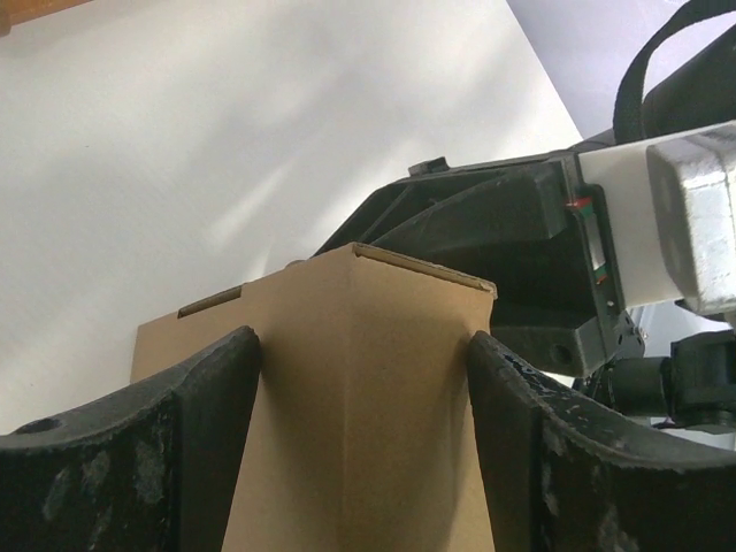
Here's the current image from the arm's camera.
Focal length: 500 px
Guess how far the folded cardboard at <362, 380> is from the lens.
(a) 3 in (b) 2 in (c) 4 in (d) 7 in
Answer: c
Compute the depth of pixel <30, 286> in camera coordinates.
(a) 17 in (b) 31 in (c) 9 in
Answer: c
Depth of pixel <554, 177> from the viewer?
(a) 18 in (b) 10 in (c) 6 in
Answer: c
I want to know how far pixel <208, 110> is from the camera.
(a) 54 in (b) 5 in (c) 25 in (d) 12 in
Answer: d
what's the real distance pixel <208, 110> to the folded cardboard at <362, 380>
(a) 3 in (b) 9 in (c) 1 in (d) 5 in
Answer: b
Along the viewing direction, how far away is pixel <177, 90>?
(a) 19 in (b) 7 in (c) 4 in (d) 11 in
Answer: d
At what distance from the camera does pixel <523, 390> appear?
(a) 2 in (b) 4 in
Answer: b
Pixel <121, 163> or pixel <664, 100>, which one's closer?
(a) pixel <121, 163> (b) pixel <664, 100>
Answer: b
